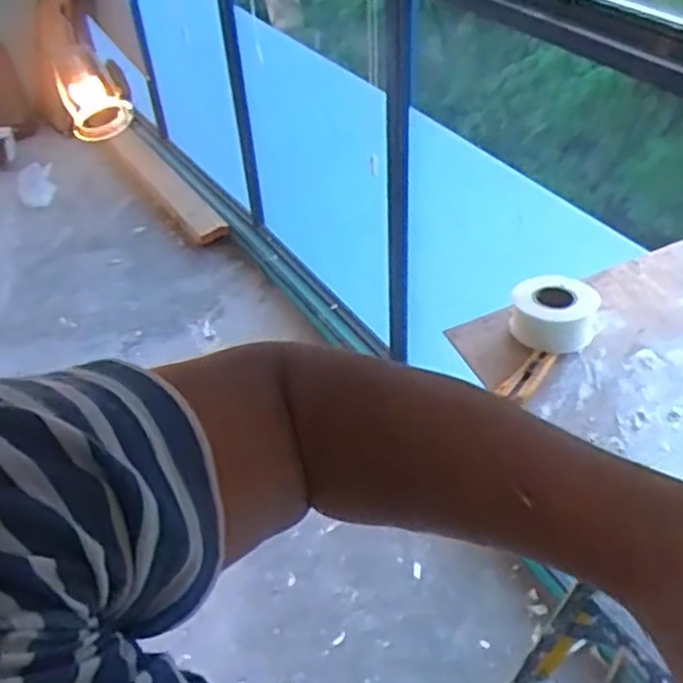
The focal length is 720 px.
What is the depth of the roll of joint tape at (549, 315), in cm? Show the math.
Endpoints: (510, 315), (597, 315)
Actual span ≈ 11.8 cm
Span in pixels = 597 - 510 = 87 px
Distance = focal length × actual span / span in pixels = 720 × 11.8 / 87 = 97.7 cm
